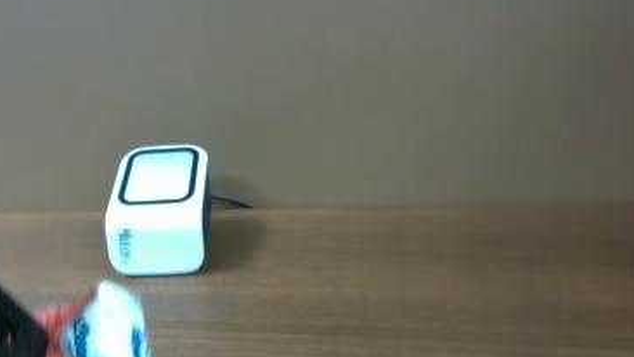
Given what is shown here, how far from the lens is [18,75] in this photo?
1.929 feet

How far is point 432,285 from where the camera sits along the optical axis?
1.559 feet

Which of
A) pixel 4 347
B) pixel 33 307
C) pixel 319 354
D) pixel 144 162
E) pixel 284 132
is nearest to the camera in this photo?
pixel 4 347

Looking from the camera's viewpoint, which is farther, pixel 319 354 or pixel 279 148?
pixel 279 148

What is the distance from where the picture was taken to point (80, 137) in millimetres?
612

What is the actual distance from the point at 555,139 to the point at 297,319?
0.33 m

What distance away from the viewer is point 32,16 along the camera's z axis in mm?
563

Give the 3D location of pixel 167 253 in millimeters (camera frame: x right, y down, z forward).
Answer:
(-134, 67, 490)

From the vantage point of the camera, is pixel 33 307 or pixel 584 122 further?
pixel 584 122

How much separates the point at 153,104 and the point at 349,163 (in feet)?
0.72

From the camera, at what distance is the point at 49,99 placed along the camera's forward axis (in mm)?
597

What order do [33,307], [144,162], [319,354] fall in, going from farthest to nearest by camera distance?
[144,162], [33,307], [319,354]

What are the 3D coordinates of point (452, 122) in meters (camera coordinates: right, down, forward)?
(0.135, -0.055, 0.590)

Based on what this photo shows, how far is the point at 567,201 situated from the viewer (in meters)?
0.62

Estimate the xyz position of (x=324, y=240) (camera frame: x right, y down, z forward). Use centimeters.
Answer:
(0.7, 6.1, 55.8)

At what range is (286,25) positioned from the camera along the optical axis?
559mm

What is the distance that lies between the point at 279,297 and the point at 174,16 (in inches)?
11.72

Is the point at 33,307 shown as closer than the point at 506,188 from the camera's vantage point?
Yes

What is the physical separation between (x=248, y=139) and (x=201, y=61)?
9.4 centimetres

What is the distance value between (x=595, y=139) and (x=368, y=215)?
23.5 centimetres

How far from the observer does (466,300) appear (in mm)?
455

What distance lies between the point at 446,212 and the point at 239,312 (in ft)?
0.88

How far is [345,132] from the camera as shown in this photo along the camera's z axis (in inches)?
23.56
